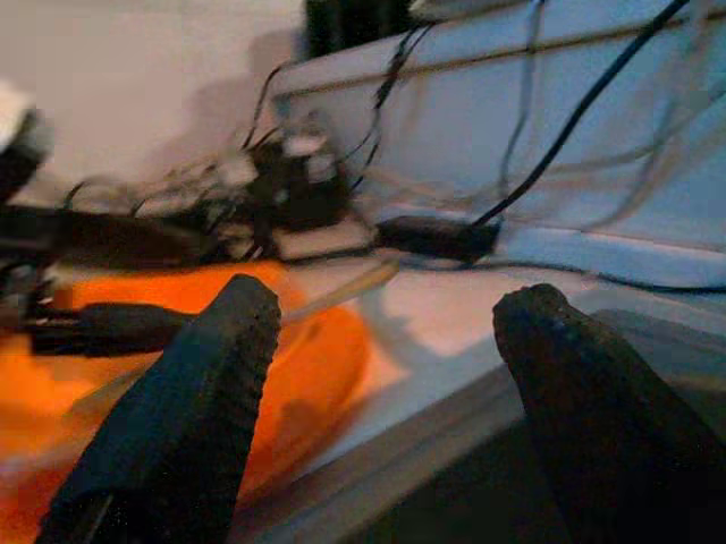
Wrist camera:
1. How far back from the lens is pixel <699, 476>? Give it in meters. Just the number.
0.056
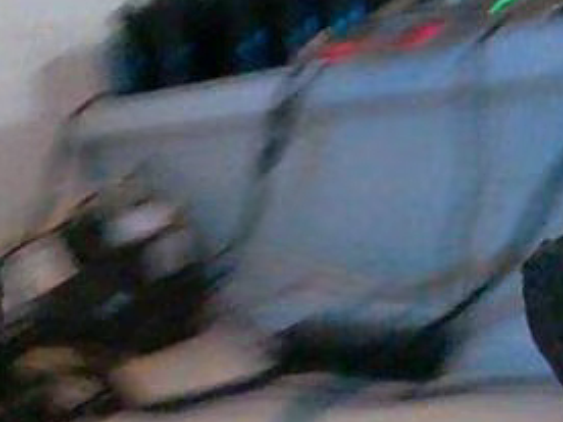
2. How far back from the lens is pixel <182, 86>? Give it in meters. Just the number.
0.877
